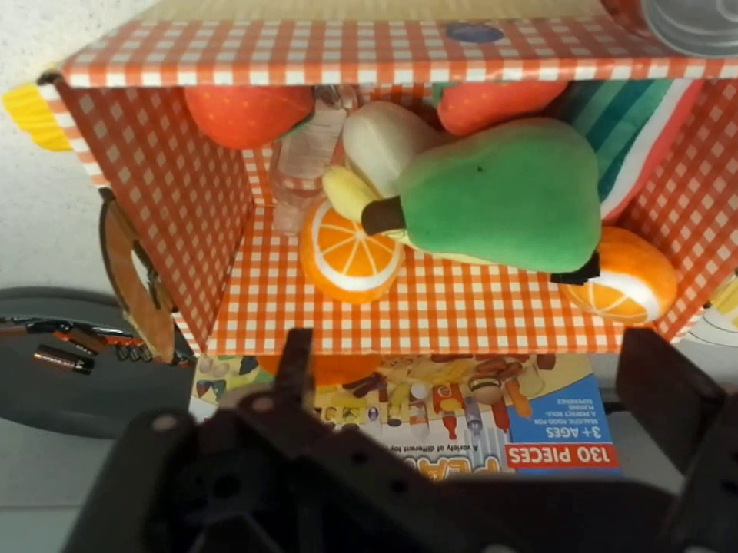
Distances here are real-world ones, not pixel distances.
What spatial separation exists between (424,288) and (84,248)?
0.245 metres

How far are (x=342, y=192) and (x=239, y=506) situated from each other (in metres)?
0.181

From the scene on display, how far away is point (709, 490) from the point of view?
0.085 m

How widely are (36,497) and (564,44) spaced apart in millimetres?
644

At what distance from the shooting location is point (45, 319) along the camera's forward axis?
1.438ft

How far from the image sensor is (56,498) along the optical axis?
1.884ft

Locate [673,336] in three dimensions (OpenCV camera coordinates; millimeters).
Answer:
(153, 30, 289)

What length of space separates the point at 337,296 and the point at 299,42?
147 mm

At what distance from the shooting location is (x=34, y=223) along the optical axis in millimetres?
374

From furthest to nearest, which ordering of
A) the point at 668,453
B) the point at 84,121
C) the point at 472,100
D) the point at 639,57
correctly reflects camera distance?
the point at 472,100 → the point at 84,121 → the point at 639,57 → the point at 668,453

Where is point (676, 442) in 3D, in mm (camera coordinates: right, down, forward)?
(72, 39, 134)

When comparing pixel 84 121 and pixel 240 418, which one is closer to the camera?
pixel 240 418

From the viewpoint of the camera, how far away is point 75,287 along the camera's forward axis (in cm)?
43.4

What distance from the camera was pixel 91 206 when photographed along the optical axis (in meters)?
0.358

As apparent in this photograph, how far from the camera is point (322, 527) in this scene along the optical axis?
0.099 meters

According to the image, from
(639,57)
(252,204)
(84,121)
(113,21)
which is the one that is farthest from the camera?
(252,204)

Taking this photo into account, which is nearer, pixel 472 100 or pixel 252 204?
pixel 472 100

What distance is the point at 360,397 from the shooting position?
38.2 centimetres

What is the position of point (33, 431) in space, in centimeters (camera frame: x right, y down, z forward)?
(-36.6, 16.9, 60.6)

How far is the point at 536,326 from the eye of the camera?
313 mm

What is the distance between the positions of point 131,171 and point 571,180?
0.545 feet

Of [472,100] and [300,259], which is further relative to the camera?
[300,259]

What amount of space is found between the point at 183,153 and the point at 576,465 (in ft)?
0.945
